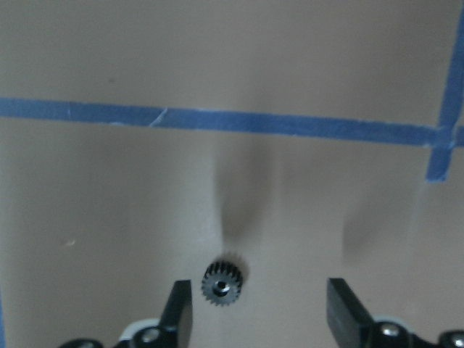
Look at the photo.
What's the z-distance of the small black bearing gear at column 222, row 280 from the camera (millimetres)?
I'd estimate 179 millimetres.

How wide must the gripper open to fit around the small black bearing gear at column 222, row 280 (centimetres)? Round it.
Somewhere near 2 centimetres.

